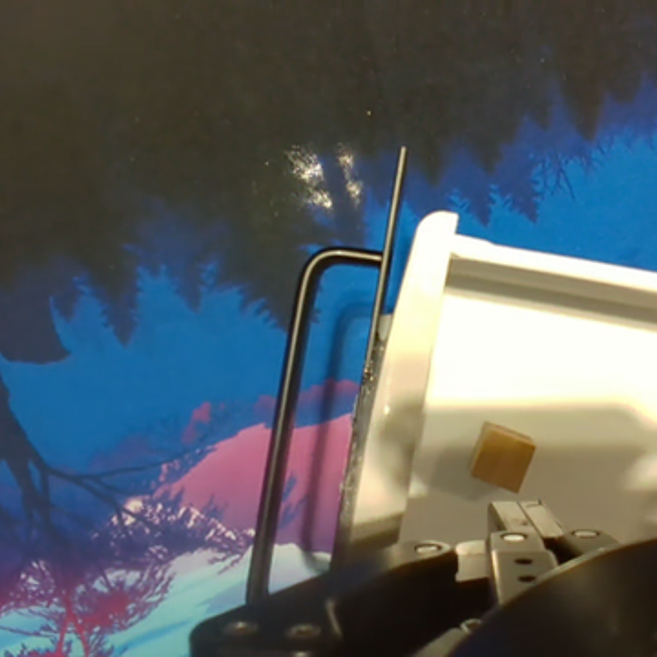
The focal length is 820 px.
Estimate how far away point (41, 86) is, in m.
0.412
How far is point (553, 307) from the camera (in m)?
0.327
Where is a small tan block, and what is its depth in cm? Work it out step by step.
Position in the image: (502, 457)
Endpoints: (492, 484), (511, 431)
Size in the image = √((511 - 492)² + (484 - 431)²) = 56 px
Physical size ≈ 2.2 cm
Distance = focal length × physical size / size in the image = 820 × 2.2 / 56 = 32.2 cm
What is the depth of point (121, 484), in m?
0.428
